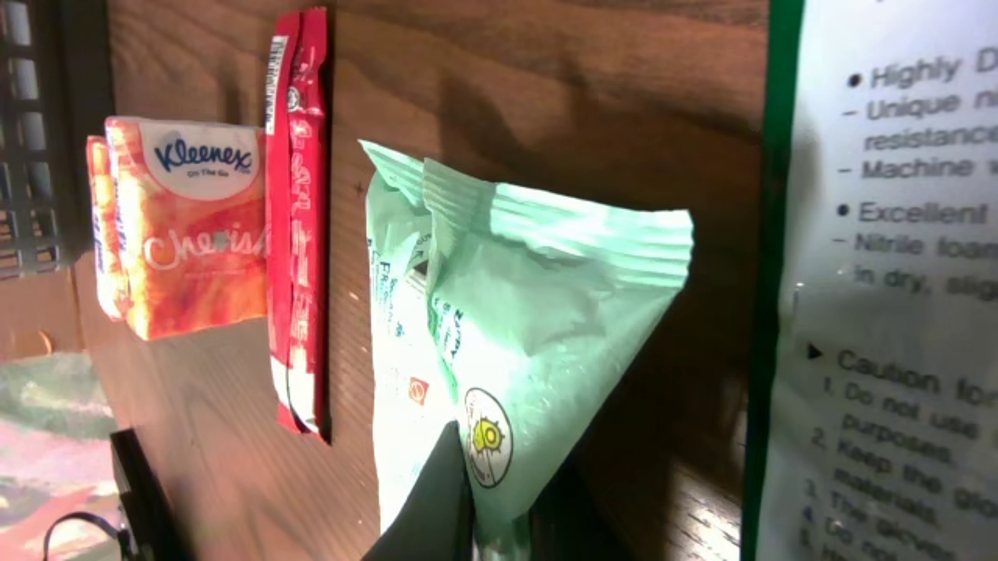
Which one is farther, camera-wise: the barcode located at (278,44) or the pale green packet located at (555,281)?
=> the barcode
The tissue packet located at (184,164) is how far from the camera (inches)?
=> 6.5 in
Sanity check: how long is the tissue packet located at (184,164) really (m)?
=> 0.072 m
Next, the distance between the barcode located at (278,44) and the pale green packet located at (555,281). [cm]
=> 14.3 cm
